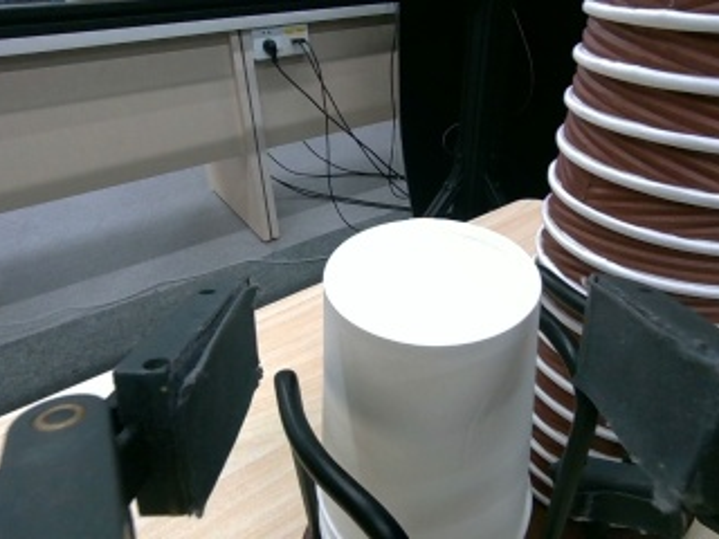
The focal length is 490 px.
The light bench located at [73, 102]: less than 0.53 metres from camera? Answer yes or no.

no

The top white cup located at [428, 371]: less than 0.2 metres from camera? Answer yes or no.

yes

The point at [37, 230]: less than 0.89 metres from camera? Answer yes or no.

no

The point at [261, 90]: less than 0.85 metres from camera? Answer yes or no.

no

